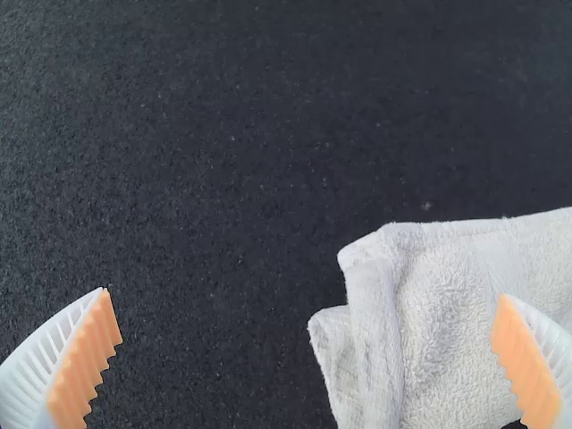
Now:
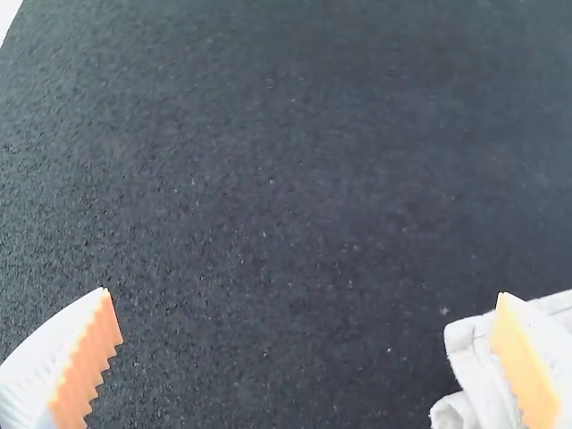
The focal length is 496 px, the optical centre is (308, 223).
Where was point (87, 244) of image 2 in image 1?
[57, 170]
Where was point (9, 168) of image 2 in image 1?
out of view
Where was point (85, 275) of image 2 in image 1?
[56, 201]
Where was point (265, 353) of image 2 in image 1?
[240, 260]
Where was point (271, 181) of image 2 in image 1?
[237, 86]
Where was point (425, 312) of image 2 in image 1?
[405, 208]
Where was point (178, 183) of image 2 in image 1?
[144, 98]
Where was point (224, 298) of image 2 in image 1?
[195, 206]
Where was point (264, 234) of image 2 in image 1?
[232, 138]
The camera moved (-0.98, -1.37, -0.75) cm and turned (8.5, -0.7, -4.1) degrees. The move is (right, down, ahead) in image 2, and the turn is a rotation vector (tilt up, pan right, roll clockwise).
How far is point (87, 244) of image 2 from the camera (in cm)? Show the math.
Same point in image 1: (57, 170)
Lens distortion: too large to triangulate
Depth ≈ 23.0 cm
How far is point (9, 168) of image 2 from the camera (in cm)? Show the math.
Same point in image 1: out of view, so can't triangulate
Depth ≈ 24.4 cm
